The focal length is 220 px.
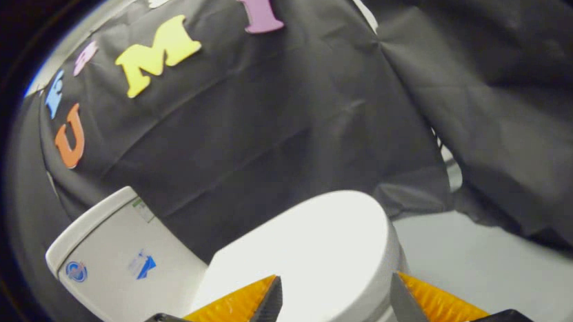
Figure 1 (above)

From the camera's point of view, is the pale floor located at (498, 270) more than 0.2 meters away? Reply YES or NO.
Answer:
YES
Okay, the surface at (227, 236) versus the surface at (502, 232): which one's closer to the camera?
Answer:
The surface at (502, 232)
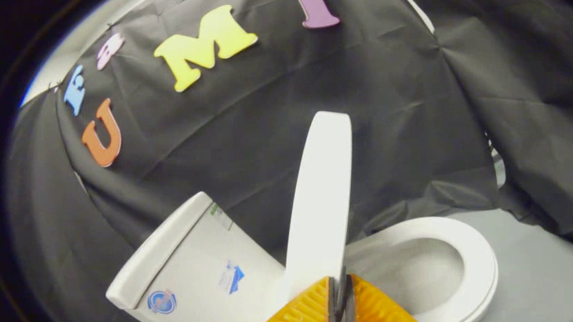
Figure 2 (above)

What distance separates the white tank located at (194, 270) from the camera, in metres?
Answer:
0.329 meters
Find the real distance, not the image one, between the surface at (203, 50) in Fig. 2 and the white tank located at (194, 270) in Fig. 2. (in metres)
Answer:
0.903 meters
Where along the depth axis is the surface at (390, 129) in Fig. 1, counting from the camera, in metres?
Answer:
0.894 meters
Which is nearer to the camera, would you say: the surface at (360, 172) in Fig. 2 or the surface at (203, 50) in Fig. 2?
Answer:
The surface at (203, 50) in Fig. 2
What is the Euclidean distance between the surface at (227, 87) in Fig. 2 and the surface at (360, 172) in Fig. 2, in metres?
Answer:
0.736 meters
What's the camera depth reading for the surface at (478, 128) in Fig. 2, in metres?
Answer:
0.725 meters
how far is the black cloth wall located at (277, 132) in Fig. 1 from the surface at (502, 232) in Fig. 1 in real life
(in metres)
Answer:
1.020 meters
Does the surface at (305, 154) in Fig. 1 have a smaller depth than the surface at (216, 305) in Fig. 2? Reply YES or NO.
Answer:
NO
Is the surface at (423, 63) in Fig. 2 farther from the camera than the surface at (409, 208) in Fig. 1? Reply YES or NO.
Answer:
NO
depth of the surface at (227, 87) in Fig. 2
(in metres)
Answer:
0.853 meters
